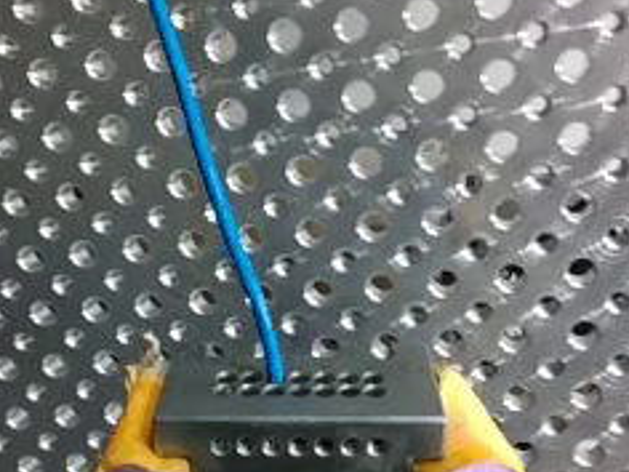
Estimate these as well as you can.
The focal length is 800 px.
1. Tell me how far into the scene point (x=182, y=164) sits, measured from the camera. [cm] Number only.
25.8
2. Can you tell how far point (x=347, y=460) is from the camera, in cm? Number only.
11.3
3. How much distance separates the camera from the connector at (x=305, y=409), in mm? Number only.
113
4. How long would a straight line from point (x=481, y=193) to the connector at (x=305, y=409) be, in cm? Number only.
14.4
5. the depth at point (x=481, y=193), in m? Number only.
0.243
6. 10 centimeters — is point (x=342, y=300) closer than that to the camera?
no
